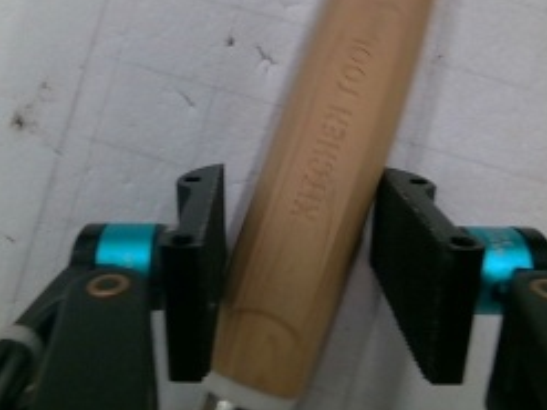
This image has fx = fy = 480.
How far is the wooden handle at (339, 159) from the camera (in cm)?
8.4
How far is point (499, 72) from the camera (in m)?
0.111
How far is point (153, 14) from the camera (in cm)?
11.2
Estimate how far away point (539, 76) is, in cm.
11.1
